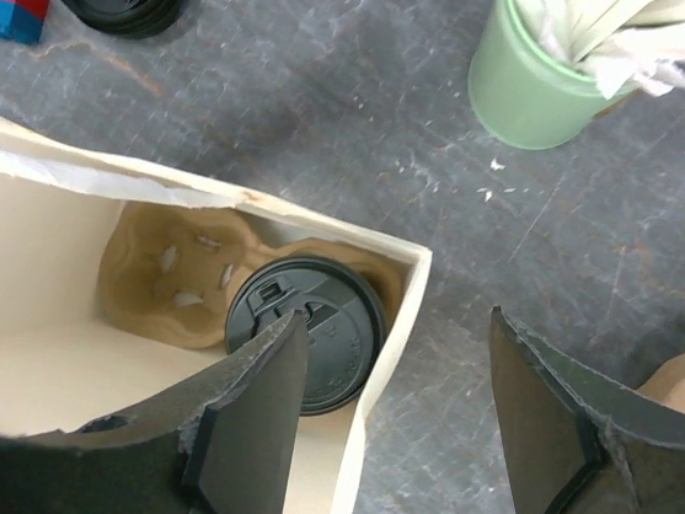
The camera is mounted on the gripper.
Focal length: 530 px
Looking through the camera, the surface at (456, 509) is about 0.417 m away.
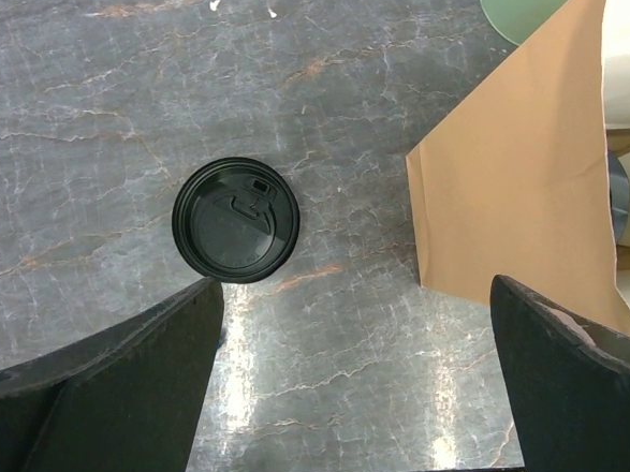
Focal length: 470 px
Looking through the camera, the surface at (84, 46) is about 0.385 m away.
